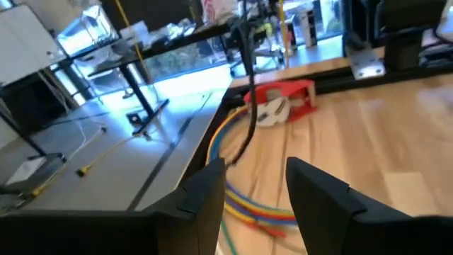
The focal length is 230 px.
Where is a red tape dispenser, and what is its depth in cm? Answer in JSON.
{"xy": [285, 98], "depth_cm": 42.8}
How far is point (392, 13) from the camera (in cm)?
36.5
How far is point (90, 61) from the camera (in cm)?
221.1
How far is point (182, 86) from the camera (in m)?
3.419
